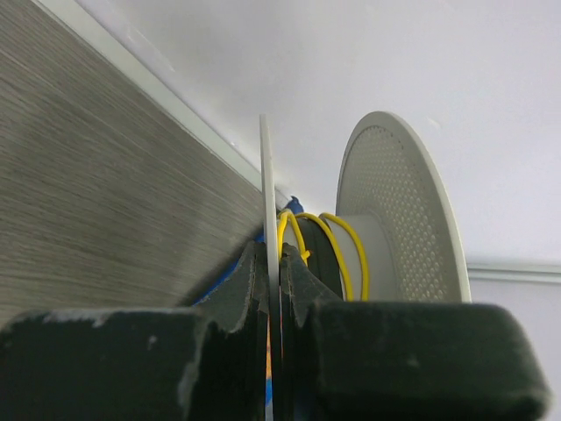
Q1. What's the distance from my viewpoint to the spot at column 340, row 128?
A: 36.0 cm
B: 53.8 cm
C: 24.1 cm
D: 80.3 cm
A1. A: 36.0 cm

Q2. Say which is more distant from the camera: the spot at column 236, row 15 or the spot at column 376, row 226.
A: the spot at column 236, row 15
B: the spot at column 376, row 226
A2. A: the spot at column 236, row 15

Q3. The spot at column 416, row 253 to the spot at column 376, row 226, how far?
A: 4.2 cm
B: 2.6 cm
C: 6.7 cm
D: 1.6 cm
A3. A: 4.2 cm

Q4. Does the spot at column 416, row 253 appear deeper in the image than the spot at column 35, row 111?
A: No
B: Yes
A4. A: No

